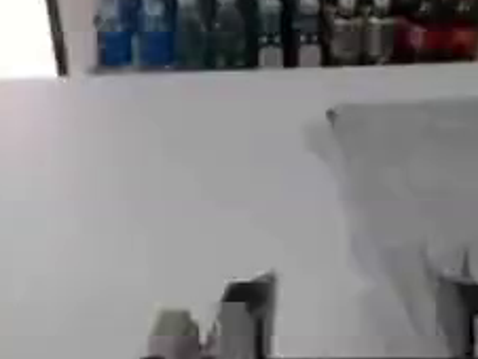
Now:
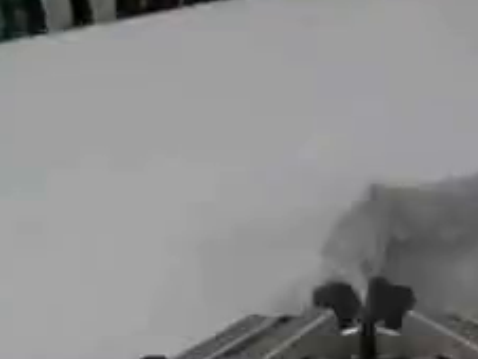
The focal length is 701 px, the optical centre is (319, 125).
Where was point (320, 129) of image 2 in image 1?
[418, 168]
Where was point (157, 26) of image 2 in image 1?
[322, 76]
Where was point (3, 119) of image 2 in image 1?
[197, 120]
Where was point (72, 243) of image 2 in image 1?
[219, 205]
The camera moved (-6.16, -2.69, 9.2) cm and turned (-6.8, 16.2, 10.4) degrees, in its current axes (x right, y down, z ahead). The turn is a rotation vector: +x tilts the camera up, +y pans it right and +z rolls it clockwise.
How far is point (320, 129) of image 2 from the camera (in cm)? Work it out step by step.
In image 1: (418, 168)
Lens distortion: small
With the camera's turn undone = (418, 168) rotated by (6.8, -16.2, -10.4) degrees = (218, 84)
Parallax in x = 218 - 320 = -102 px
Pixels from centre = 218 - 319 = -101 px
Depth = (focal length * move right - pixels from centre * move ahead) / parallax = (701 * (-6.16) - (-101) * 9.2) / (-102) = (-4318.16 - (-929.2)) / (-102) = -3388.96 / (-102) = 33.2 cm
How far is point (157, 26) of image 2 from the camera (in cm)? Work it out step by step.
In image 1: (322, 76)
Lens distortion: small
With the camera's turn undone = (322, 76) rotated by (6.8, -16.2, -10.4) degrees = (100, 6)
Parallax in x = 100 - 157 = -57 px
Pixels from centre = 100 - 319 = -219 px
Depth = (focal length * move right - pixels from centre * move ahead) / parallax = (701 * (-6.16) - (-219) * 9.2) / (-57) = (-4318.16 - (-2014.8)) / (-57) = -2303.36 / (-57) = 40.4 cm
